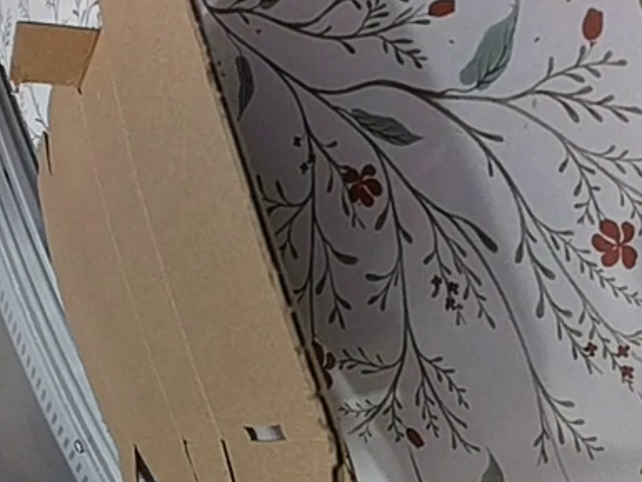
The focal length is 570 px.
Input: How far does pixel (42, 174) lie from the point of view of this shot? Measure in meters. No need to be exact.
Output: About 0.34 meters.
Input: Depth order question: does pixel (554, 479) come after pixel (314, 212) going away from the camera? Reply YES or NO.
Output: NO.
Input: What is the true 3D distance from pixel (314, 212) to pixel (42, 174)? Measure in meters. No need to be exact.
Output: About 0.23 meters.
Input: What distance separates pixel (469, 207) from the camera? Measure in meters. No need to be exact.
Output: About 0.17 meters.
